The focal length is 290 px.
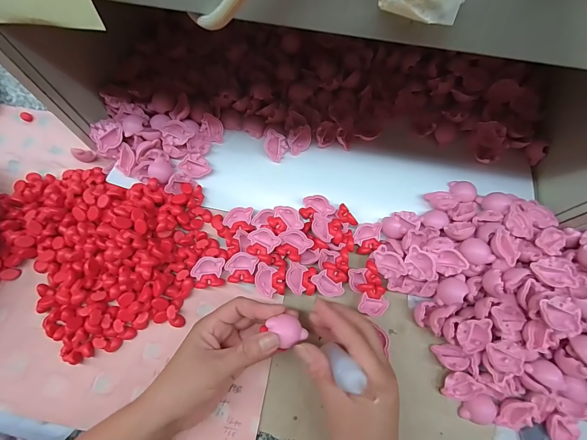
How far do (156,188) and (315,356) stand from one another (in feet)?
0.835

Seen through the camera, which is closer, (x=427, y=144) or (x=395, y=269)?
(x=395, y=269)

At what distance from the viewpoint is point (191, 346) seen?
254mm

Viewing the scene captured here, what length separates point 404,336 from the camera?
32.1cm

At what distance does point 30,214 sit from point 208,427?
305mm

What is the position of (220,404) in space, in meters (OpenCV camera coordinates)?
(-0.073, 0.185, 0.291)

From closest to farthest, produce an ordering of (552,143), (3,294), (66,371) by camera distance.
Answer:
(66,371), (3,294), (552,143)

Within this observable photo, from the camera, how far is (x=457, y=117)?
37.8cm

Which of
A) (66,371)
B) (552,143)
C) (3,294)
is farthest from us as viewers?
(552,143)

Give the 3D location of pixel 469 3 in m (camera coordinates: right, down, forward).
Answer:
(0.090, -0.111, 0.154)

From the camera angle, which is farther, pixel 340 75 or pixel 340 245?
pixel 340 75

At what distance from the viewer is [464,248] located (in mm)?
316

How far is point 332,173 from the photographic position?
37.8cm

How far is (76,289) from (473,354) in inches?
16.06

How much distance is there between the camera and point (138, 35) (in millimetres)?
382

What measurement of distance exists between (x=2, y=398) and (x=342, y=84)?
1.678 feet

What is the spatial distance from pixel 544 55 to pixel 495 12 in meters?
0.035

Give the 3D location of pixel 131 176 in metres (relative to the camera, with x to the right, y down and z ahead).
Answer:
(-0.199, -0.054, 0.355)

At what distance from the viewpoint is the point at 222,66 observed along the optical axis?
15.33 inches

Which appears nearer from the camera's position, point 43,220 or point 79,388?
point 79,388

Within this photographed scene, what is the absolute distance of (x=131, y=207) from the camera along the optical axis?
0.325 meters

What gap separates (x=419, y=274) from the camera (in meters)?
0.311
